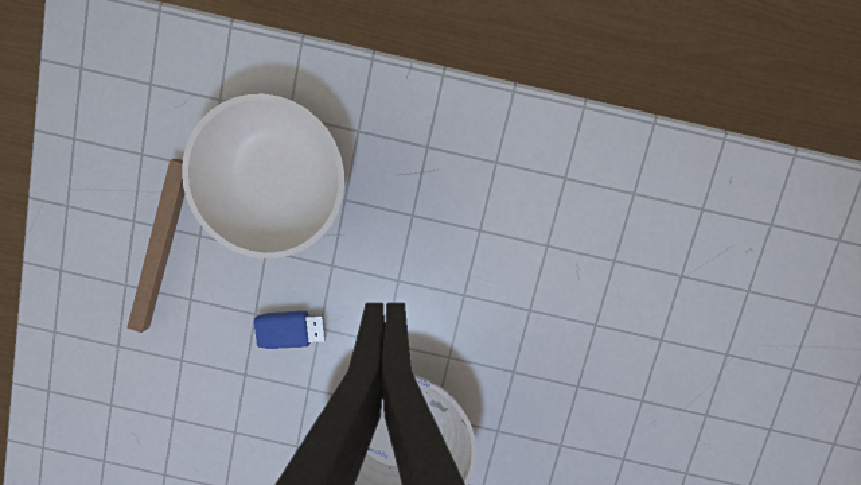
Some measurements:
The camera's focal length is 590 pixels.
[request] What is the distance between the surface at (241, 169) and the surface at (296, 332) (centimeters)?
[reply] 9
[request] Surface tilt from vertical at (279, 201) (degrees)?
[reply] 90
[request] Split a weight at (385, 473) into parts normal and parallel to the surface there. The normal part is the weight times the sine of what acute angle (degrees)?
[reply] 39
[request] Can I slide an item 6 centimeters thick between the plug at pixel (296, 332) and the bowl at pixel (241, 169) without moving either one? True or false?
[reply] false
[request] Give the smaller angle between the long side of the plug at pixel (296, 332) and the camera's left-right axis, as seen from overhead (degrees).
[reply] 4
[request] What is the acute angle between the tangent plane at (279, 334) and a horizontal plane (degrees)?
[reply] 0
